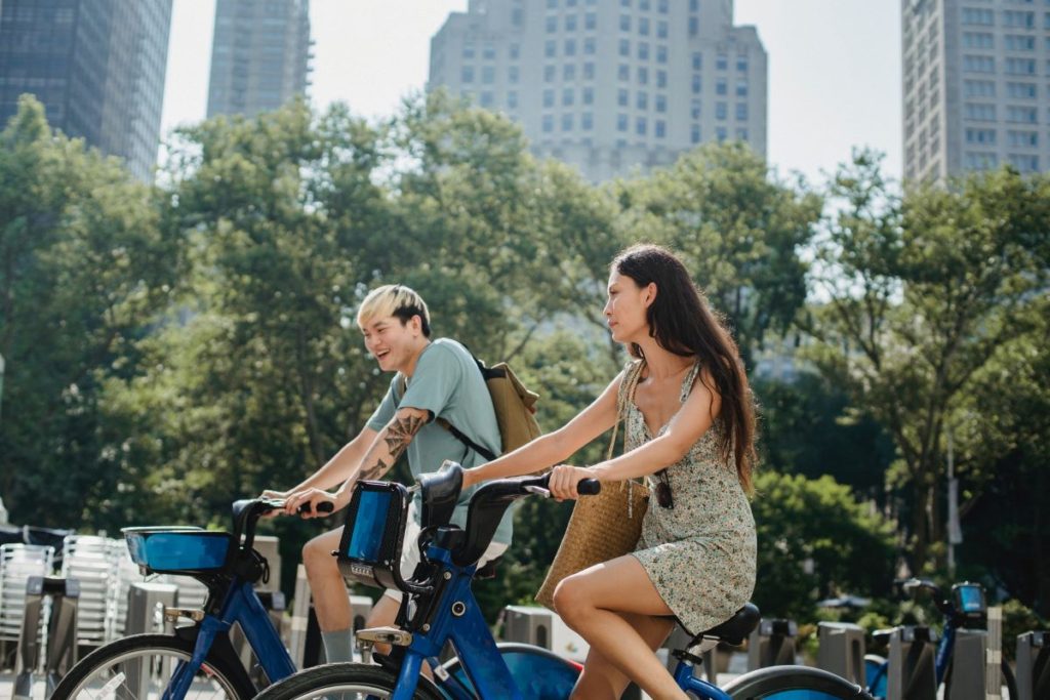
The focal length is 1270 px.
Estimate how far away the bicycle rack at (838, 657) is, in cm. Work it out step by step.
Edge pixels: (849, 623), (850, 681)
Physical size: about 32.8 cm
Apparent size = sqrt((850 - 849)^2 + (681 - 623)^2) = 58 px
Depth = focal length * physical size / apparent size = 1270 * 32.8 / 58 = 718.2 cm
